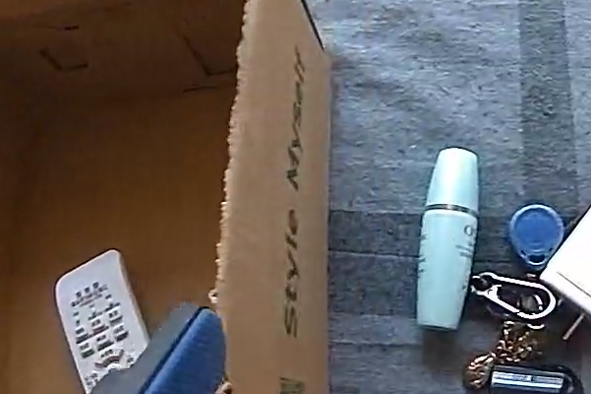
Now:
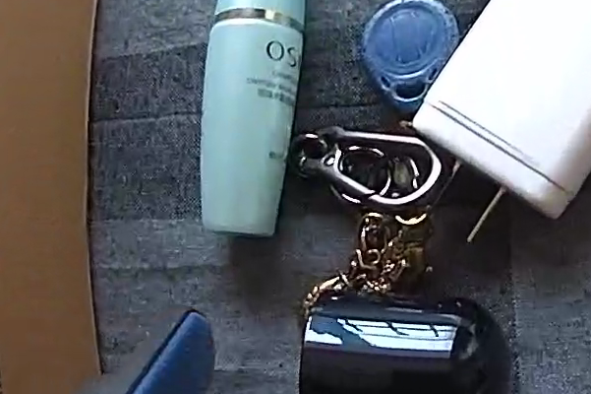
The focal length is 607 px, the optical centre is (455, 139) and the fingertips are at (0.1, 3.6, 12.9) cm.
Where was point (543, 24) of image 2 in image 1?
out of view
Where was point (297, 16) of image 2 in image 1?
[475, 209]
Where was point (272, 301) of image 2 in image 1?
[447, 366]
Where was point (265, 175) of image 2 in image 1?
[458, 298]
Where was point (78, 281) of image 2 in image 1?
[324, 348]
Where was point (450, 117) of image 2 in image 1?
[562, 277]
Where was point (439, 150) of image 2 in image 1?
[554, 292]
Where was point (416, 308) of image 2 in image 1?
[542, 369]
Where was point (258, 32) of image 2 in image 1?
[458, 219]
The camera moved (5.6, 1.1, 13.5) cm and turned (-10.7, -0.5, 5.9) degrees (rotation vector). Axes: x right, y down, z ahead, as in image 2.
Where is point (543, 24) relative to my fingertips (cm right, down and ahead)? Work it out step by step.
Match in image 1: out of view, so can't triangulate
Depth by eye: about 13.9 cm
Right of the camera = (x - centre x) * depth / focal length = (543 - 455) * 13.9 / 607 = 2.0 cm
Down from the camera = (y - centre y) * depth / focal length = (24 - 139) * 13.9 / 607 = -2.6 cm
From the fingertips = (right, down, depth) - fingertips = (2.0, -2.6, 13.9) - (0.1, 3.6, 12.9) = (1.9, -6.2, 1.0) cm
If I closed now, would that point be between the fingertips? no
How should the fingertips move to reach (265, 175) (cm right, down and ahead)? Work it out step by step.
Match in image 1: (458, 298)
Lens distortion: small
Corrected for the turn = (458, 298) rotated by (10.7, 0.5, -5.9) degrees = (473, 180)
Shift in x = 473 - 265 = 208 px
Pixels from centre = 473 - 455 = 18 px
Depth = (focal length * move right - pixels from centre * move ahead) / shift = (607 * 5.6 - 18 * 13.5) / 208 = (3399.2 - 243) / 208 = 3156.2 / 208 = 15.2 cm
Right of the camera = (x - centre x) * depth / focal length = (265 - 455) * 15.2 / 607 = -4.8 cm
Down from the camera = (y - centre y) * depth / focal length = (175 - 139) * 15.2 / 607 = 0.9 cm
From the fingertips = (right, down, depth) - fingertips = (-4.8, 0.9, 15.2) - (0.1, 3.6, 12.9) = (-4.9, -2.7, 2.3) cm
If I closed now, would that point be between the fingertips? no
